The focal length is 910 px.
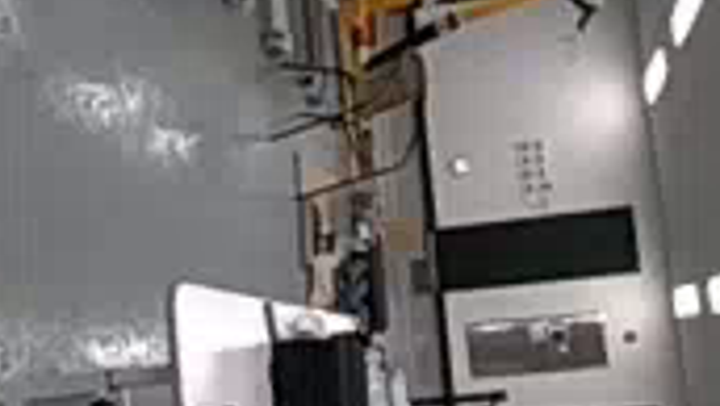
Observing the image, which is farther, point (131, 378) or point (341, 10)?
point (341, 10)

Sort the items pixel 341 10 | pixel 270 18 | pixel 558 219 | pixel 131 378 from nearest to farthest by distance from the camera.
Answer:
1. pixel 131 378
2. pixel 270 18
3. pixel 341 10
4. pixel 558 219

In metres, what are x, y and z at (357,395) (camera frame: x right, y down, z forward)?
(-0.005, 0.337, 1.568)

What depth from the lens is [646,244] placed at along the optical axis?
8.896m

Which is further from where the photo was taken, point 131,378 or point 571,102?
point 571,102

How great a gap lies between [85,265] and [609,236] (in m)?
7.231

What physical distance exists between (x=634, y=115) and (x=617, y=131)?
22.4 centimetres

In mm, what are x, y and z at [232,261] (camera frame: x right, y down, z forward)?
(-518, 239, 3642)

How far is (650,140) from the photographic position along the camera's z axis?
8894 mm

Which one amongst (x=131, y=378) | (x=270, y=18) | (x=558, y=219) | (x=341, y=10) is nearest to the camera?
(x=131, y=378)

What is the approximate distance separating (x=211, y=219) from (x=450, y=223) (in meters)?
5.894

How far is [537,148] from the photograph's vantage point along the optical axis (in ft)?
29.800

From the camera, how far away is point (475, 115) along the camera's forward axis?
9.187m

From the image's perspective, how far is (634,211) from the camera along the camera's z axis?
890.6 centimetres

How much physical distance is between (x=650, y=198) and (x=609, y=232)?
505mm

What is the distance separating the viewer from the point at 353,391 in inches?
61.44

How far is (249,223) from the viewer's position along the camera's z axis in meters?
3.902

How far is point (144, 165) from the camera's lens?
290.2cm

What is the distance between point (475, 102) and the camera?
9.188 meters

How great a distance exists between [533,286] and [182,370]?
8.090 metres

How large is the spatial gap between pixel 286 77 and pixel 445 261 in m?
4.647

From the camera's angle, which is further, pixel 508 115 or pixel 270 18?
pixel 508 115

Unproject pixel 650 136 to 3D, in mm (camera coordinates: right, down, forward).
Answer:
(2796, -638, 8888)
